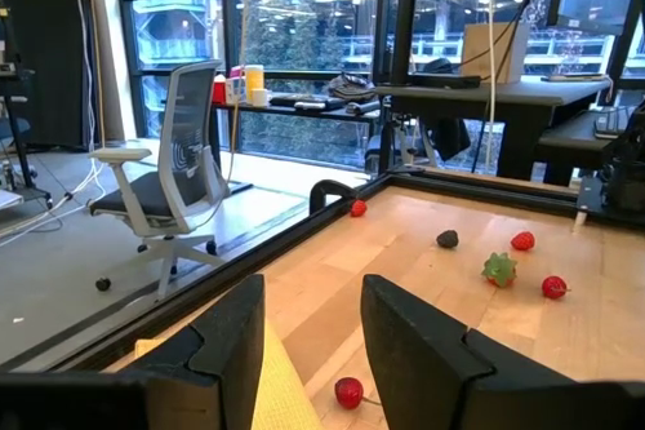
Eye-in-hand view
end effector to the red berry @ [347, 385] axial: 159 millimeters.
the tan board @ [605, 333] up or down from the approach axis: Down.
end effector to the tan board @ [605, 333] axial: 237 millimeters.
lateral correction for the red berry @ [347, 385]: Right.
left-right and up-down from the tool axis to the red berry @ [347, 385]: Right: 44 millimeters and down: 170 millimeters.
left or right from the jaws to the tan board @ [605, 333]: Right.
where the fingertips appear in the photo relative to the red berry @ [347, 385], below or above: Above.
